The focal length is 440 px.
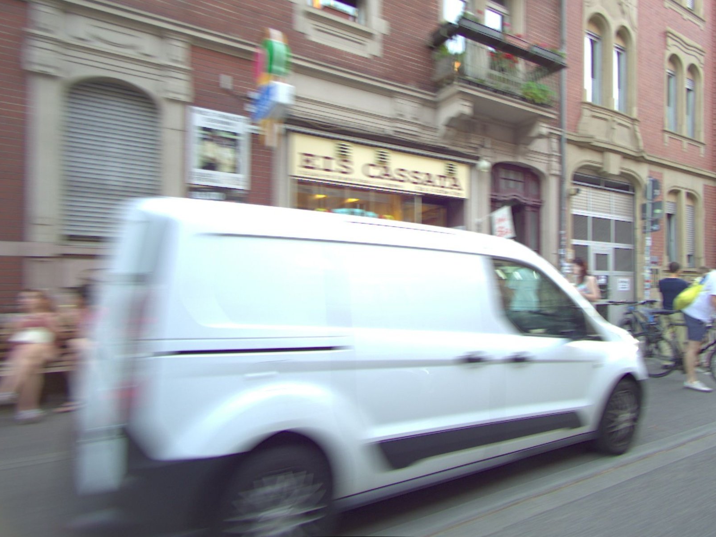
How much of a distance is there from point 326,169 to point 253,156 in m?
1.15

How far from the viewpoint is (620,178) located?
11377 millimetres

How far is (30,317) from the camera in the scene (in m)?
4.69

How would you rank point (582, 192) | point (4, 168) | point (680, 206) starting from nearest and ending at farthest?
point (4, 168), point (582, 192), point (680, 206)

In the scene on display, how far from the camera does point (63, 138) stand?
17.7 ft

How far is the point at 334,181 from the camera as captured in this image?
22.6 feet

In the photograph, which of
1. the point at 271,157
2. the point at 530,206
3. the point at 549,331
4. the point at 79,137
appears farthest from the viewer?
the point at 530,206

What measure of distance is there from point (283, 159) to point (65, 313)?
3361 mm

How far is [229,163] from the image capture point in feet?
20.1

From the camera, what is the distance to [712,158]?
43.6 ft

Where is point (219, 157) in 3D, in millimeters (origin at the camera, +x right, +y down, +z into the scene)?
(-1894, -1465, 6086)

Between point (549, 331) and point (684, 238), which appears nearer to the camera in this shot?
point (549, 331)

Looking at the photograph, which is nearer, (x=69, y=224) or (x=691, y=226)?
(x=69, y=224)

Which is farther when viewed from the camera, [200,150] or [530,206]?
[530,206]

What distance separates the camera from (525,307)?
2984 millimetres

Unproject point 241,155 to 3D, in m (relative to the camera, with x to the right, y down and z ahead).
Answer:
(-1.63, -1.53, 6.25)

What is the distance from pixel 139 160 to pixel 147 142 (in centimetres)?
26

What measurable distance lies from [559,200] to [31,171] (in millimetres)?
9273

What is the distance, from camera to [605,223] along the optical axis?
1101 cm

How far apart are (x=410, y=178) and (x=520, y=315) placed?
4886mm

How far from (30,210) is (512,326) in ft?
17.3

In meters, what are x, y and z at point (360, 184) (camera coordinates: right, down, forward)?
(0.04, -1.31, 7.19)

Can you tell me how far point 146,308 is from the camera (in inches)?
73.6
